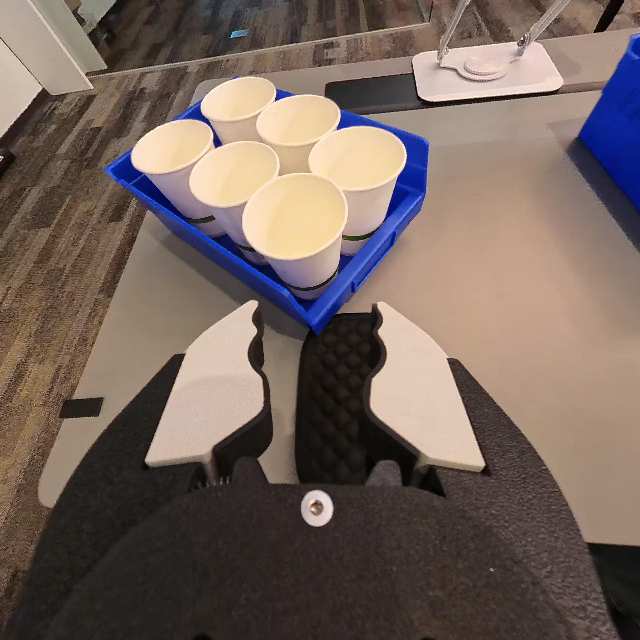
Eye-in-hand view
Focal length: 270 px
Estimate how far from the lens the blue tray at (381, 242) is. (Unit: cm) Round it. Return JSON.
=> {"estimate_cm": 28}
Estimate how far from the lens the grey table at (485, 277) is. (Unit: cm) Round it. Return JSON.
=> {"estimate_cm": 31}
Estimate how far from the lens the spot at pixel (451, 539) is. (Unit: cm) Round it. Return JSON.
=> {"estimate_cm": 5}
Estimate how far from the lens the spot at pixel (144, 346) is. (Unit: cm) Round it. Return JSON.
=> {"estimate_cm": 32}
Estimate how far from the lens the spot at pixel (284, 161) is. (Unit: cm) Round it. Return JSON.
=> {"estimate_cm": 29}
Estimate how far from the lens the spot at pixel (259, 5) is. (Unit: cm) Round it. Return JSON.
=> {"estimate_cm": 266}
